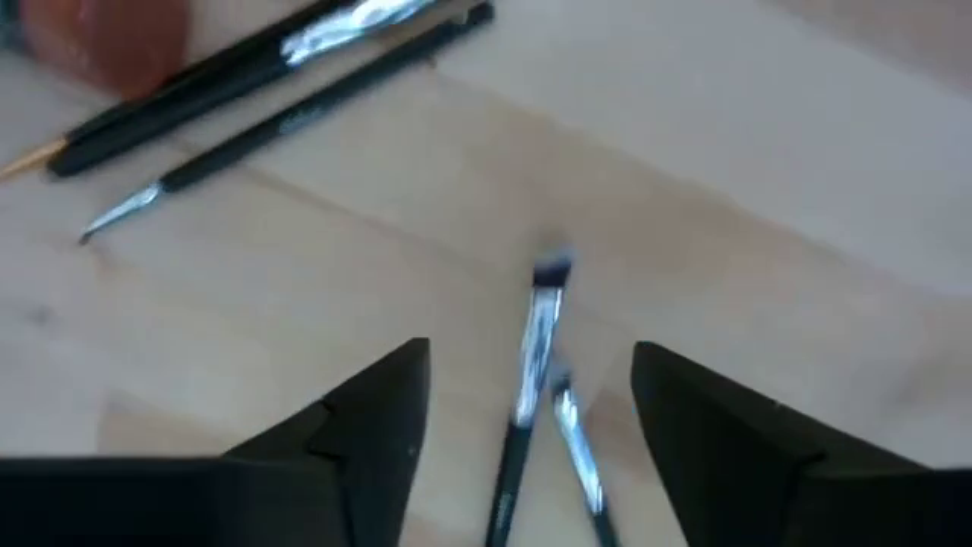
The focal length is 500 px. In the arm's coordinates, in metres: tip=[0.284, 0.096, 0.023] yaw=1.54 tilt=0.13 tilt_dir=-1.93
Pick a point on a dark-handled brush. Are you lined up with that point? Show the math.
Dark-handled brush: at (552, 268)
Spot straight below the gripper: (538, 300)
Error right in the image ≈ 0.004 m
Error up in the image ≈ 0.010 m
Image right, in the arm's axes = (cos(yaw), sin(yaw)) = (cos(1.54), sin(1.54)) = (0.031, 1.000)
Image up, in the arm's axes = (-sin(yaw), cos(yaw)) = (-1.000, 0.031)
Move = error right × image right + error up × image up = 0.004 × (0.031, 1.000) + 0.010 × (-1.000, 0.031) = (-0.010, 0.004) m
New position = tip + move = (0.284, 0.096) + (-0.010, 0.004) = (0.274, 0.100) m
Length of the move = √((-0.010)² + 0.004²) = 0.011 m
Lined up (within 0.02 m)? 0.011 < 0.02, so yes
